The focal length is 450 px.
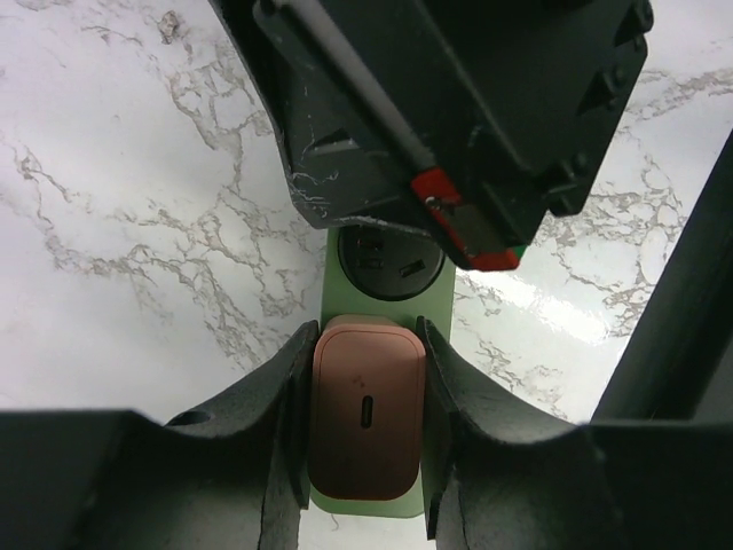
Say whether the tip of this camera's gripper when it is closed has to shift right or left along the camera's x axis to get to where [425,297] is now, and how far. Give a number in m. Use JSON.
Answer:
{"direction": "right", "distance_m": 0.020}

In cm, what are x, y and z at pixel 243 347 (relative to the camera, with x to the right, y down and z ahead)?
(-5.2, 2.9, 18.0)

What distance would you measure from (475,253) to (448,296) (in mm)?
89

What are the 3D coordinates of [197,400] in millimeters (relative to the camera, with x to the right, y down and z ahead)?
(-70, 50, 179)

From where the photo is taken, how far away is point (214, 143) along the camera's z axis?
0.181m

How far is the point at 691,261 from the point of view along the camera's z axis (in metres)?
0.191

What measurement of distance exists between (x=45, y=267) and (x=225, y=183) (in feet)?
0.259

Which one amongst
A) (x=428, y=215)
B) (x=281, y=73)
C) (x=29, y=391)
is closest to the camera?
(x=428, y=215)

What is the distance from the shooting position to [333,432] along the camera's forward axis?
0.108m

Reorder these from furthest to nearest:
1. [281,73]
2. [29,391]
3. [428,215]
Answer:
1. [29,391]
2. [281,73]
3. [428,215]

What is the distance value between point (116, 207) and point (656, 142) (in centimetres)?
22.6

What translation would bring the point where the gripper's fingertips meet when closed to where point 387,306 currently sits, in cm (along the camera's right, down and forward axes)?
(0.7, -0.8, 0.5)

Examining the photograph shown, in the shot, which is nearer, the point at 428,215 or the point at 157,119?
the point at 428,215

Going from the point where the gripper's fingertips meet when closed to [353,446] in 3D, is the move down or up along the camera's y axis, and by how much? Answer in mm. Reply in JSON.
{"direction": "down", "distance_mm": 22}

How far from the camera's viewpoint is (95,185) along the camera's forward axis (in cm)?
17.9

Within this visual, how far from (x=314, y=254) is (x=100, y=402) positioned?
10.4 centimetres

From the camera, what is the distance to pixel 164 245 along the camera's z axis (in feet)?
0.589

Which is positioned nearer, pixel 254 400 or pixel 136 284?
pixel 254 400

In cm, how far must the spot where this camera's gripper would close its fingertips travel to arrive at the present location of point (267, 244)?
6.1

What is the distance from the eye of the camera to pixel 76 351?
0.582 ft

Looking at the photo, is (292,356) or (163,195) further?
(163,195)

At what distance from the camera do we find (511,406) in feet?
0.261

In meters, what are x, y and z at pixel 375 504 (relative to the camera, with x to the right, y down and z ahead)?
(0.001, 0.074, 0.145)

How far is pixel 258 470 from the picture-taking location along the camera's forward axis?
0.068 metres

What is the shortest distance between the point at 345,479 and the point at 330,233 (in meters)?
0.080

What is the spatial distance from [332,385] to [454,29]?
83mm

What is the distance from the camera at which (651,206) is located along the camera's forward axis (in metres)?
0.189
